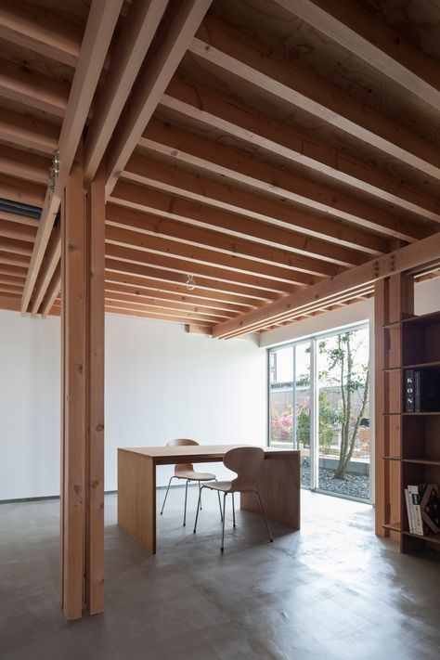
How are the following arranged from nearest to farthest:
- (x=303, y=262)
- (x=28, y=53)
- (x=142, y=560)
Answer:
(x=28, y=53), (x=142, y=560), (x=303, y=262)

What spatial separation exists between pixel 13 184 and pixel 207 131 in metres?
1.51

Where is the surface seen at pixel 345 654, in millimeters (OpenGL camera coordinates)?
(602, -1554, -2156)

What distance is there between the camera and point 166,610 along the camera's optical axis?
262 cm

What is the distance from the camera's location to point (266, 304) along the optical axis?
631 cm

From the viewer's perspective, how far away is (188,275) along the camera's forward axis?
520 centimetres

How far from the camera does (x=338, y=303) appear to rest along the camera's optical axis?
20.4 feet

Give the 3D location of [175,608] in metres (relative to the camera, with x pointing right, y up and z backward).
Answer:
(-0.26, -1.64, -2.65)

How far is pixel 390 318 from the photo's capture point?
14.5 ft

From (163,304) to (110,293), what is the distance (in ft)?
2.76

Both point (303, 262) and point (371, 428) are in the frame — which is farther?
point (371, 428)

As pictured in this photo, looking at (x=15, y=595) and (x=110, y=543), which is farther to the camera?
(x=110, y=543)

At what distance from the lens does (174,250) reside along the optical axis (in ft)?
14.4

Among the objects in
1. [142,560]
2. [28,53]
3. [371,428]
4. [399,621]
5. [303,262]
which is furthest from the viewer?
[371,428]

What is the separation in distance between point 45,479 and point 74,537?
4.09 meters

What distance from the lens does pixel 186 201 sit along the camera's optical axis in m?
3.62

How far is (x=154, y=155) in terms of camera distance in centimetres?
301

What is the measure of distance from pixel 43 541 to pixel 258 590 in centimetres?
217

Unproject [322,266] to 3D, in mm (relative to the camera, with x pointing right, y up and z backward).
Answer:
(1129, 695, -4961)

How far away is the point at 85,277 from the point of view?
2.84 metres

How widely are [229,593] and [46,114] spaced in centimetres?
308

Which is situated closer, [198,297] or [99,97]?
[99,97]

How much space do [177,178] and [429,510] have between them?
10.7ft
